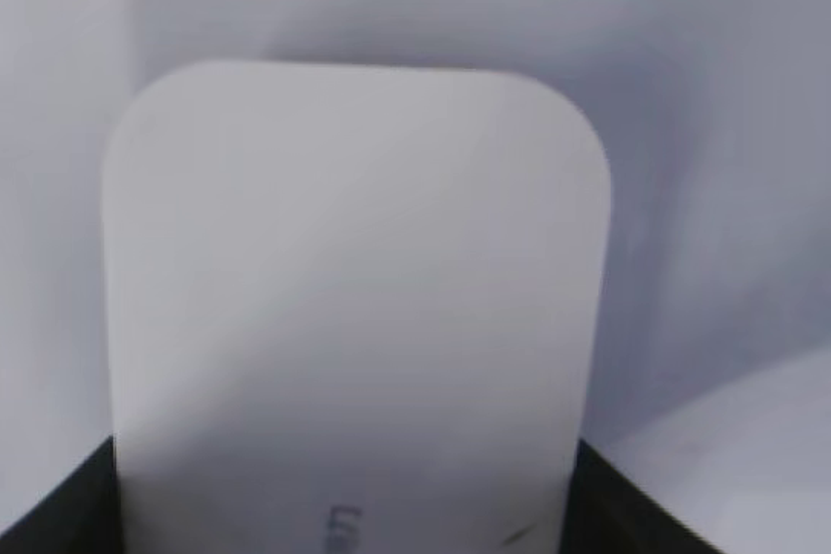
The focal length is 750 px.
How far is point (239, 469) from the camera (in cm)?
10.0
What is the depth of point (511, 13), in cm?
10.6
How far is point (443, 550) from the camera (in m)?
0.103
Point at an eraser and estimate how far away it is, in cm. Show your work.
Location: (357, 283)
Endpoints: (112, 386), (586, 386)
Apparent span = 586 - 112 = 474 px
Physical span ~ 6.1 cm
Distance = focal length * physical span / apparent span = 750 * 6.1 / 474 = 9.7 cm
